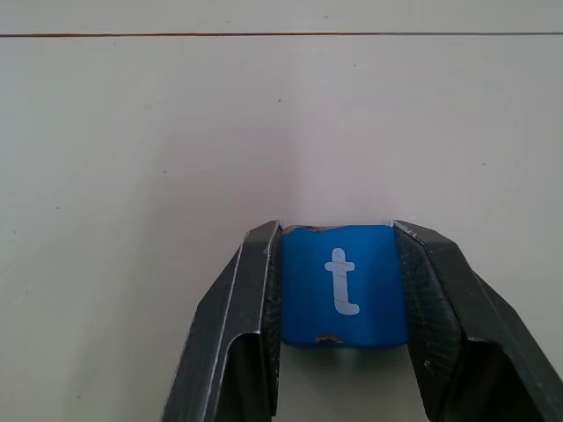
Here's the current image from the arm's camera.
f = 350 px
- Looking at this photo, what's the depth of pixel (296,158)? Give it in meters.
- 0.113m.
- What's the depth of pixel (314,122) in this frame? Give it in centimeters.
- 12.0cm.
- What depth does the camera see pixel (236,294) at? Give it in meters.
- 0.068m.
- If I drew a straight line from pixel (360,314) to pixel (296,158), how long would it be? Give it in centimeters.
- 5.2cm.
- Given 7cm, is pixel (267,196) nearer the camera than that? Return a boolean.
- False
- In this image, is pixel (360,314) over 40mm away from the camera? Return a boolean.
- True
